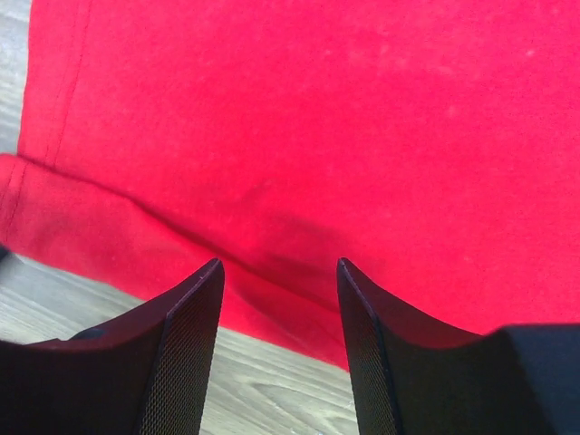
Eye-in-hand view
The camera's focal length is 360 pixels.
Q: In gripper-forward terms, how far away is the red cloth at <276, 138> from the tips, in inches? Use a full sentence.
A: The forward offset of the red cloth at <276, 138> from the gripper's fingertips along the tool axis is 2.1 inches.
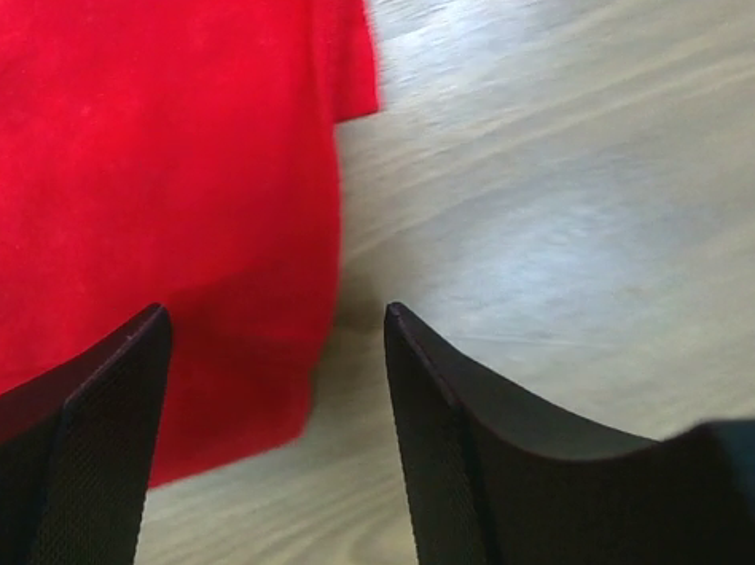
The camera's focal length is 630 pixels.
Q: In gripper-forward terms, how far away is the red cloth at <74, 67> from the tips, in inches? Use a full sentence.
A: The forward offset of the red cloth at <74, 67> from the gripper's fingertips along the tool axis is 1.7 inches.
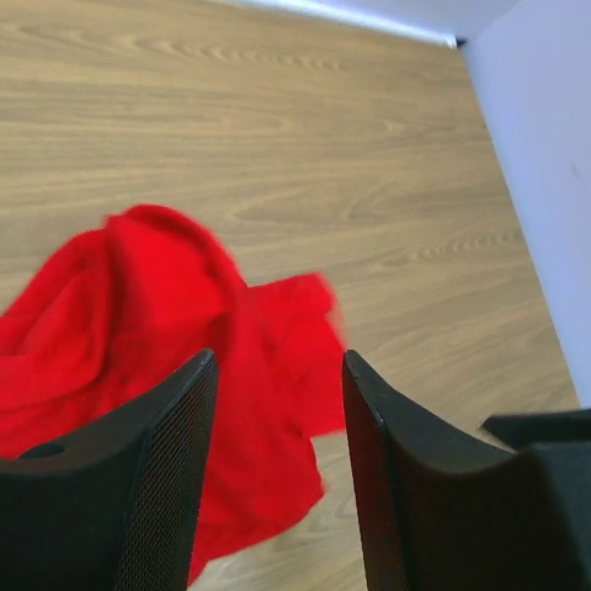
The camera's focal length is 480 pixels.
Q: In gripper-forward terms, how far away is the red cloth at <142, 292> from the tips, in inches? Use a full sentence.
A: The forward offset of the red cloth at <142, 292> from the gripper's fingertips along the tool axis is 5.1 inches.
